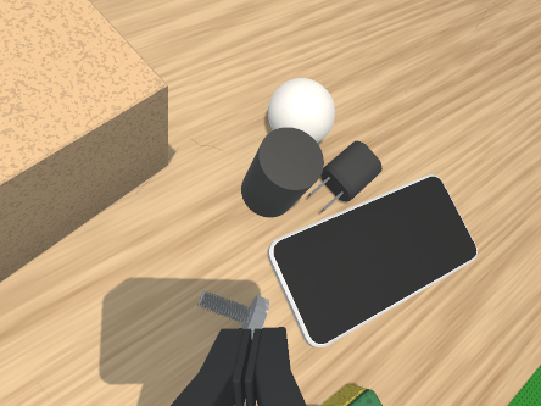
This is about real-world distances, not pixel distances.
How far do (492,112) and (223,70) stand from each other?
22.8cm

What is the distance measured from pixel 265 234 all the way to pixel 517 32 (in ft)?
1.07

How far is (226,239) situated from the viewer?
0.24 meters

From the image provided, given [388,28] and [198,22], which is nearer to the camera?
[198,22]

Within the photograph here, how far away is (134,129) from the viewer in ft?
0.59

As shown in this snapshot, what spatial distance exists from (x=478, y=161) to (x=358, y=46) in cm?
13.3

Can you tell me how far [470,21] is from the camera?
0.35 metres

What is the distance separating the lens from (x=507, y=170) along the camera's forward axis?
31.2cm

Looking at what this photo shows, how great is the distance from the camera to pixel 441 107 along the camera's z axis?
0.31 meters

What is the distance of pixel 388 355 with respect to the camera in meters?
0.24

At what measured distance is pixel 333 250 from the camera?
24.7 cm

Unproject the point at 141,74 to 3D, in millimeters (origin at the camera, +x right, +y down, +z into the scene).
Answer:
(-50, -51, 165)

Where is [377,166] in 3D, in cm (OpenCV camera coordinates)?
(7.1, -2.4, 25.8)

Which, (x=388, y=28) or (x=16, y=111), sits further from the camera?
(x=388, y=28)

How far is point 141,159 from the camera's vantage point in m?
0.21

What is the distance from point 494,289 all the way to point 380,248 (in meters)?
0.10
